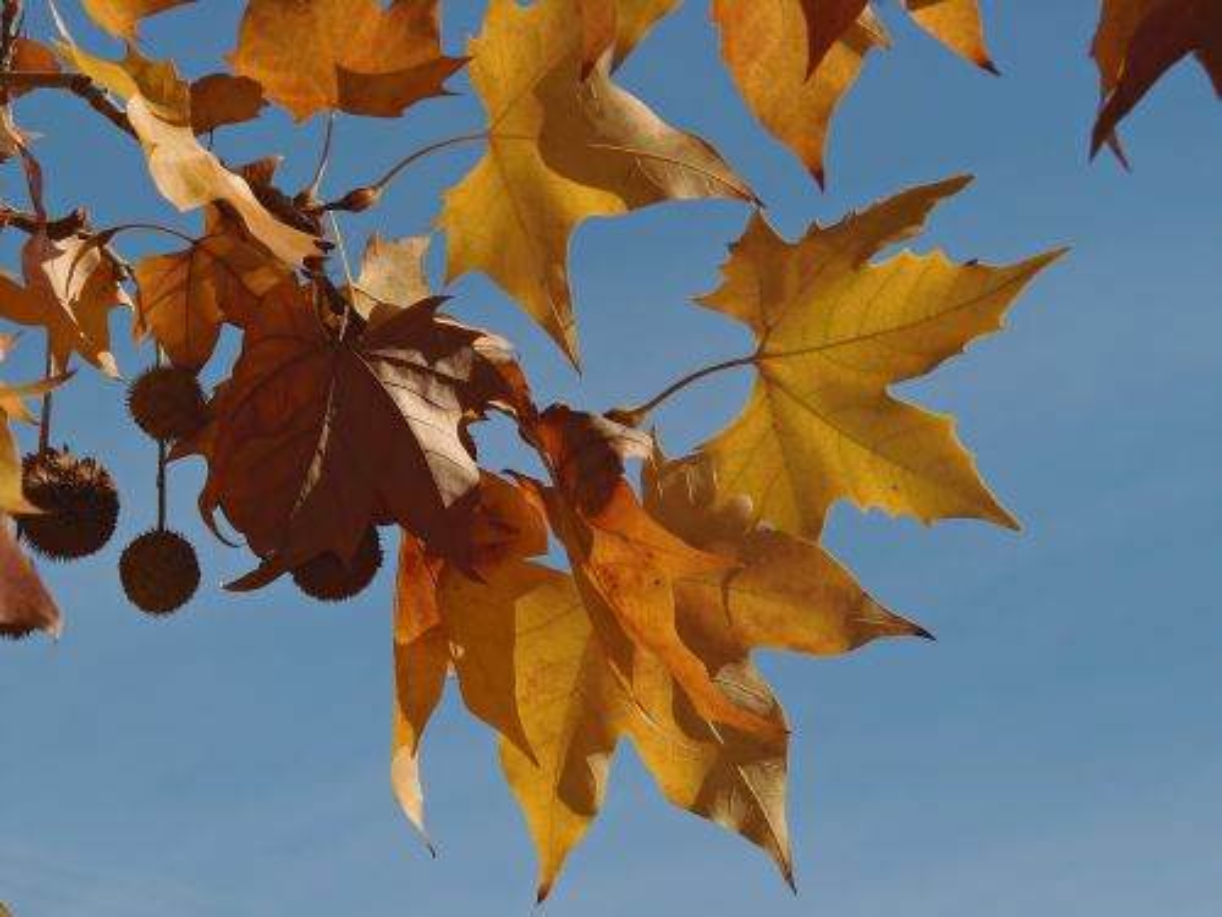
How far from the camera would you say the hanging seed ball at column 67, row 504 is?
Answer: The depth is 100.0 centimetres.
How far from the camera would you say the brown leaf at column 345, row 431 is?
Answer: The depth is 91.4 centimetres.
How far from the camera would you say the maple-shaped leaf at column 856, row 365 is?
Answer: The depth is 102.9 centimetres.
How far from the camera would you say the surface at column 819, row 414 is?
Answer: The depth is 103.8 centimetres.
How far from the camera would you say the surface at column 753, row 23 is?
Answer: The depth is 95.0 centimetres.
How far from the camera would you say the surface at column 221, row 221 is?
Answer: The depth is 94.2 centimetres.
